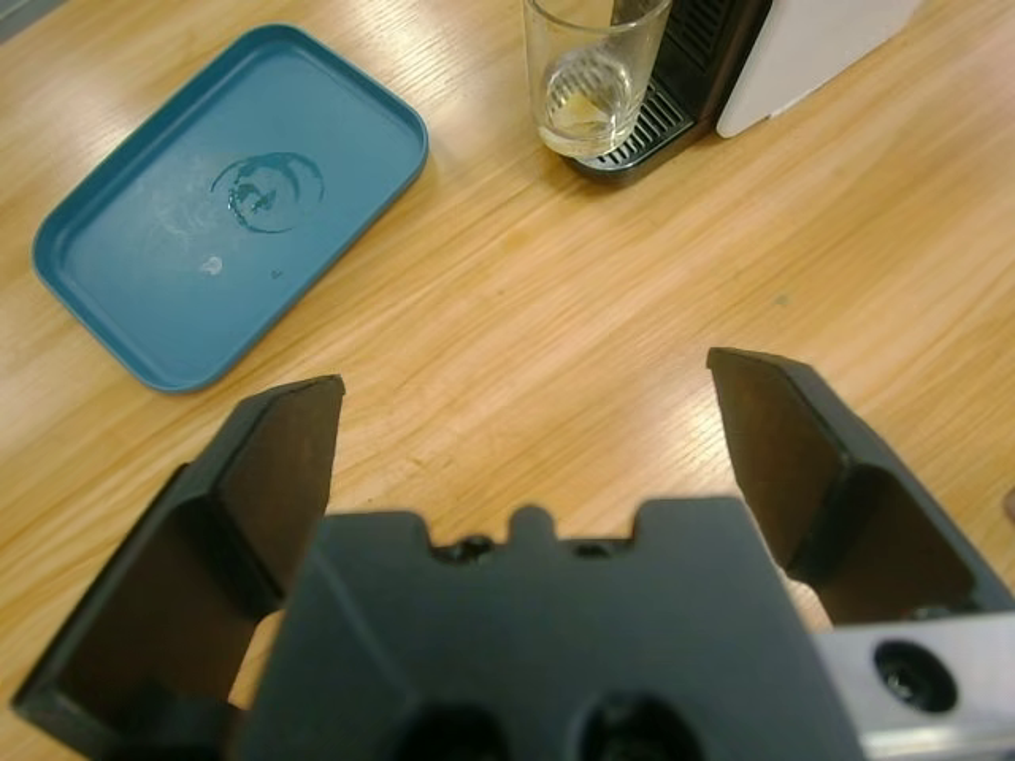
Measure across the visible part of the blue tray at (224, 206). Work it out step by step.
True span ~ 24.1 cm
Edge pixels: (95, 335), (359, 71)
Apparent span = sqrt((359 - 95)**2 + (335 - 71)**2) = 373 px
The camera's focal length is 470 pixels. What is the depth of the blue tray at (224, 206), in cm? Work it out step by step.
Distance from the camera = focal length * true span / apparent span = 470 * 24.1 / 373 = 30.4 cm
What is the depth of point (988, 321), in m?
0.28
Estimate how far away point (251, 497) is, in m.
0.08
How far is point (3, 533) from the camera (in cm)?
27.2
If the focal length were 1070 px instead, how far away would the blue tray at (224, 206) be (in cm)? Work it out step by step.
Distance from the camera = focal length * true span / apparent span = 1070 * 24.1 / 373 = 69.1 cm
